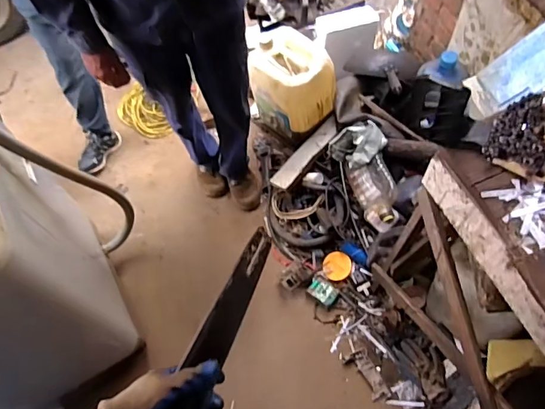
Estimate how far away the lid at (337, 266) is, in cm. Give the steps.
Edge pixels: (337, 250), (337, 282)
Actual size: about 11.0 cm
Size in the image = 282 - 250 = 32 px
Focal length: about 440 px
Depth = focal length * actual size / size in the image = 440 * 11.0 / 32 = 151.2 cm
